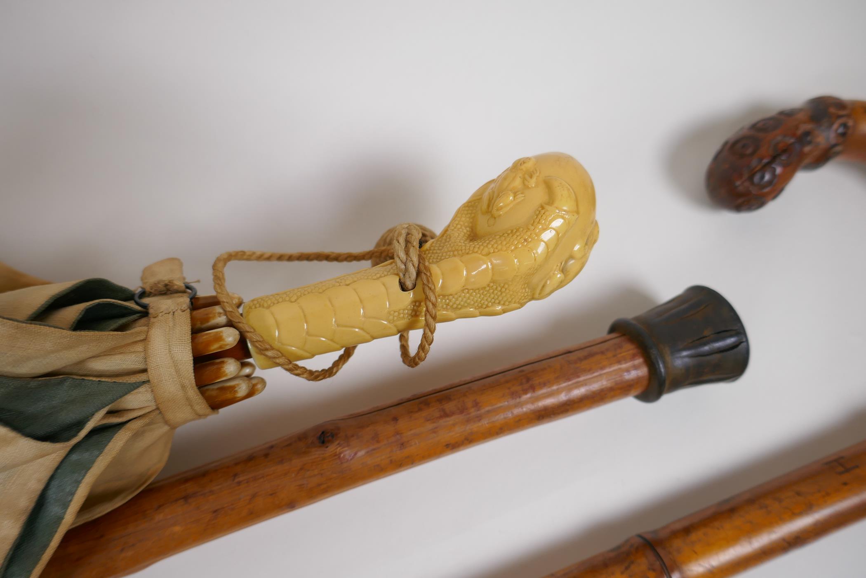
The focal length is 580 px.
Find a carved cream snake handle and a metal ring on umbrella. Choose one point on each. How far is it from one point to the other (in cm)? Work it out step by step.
Carved cream snake handle: pixel (462, 264), depth ≈ 18.2 cm
Metal ring on umbrella: pixel (145, 305), depth ≈ 17.3 cm
Difference in the image plane ≈ 9.5 cm
Depth difference = 18.2 - 17.3 = 0.9 cm
Distance = sqrt(difference in the image plane^2 + depth difference^2) = sqrt(9.5^2 + 0.9^2) = 9.5 cm
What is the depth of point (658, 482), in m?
0.266
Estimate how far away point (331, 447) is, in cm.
20.0
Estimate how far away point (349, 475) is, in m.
0.200
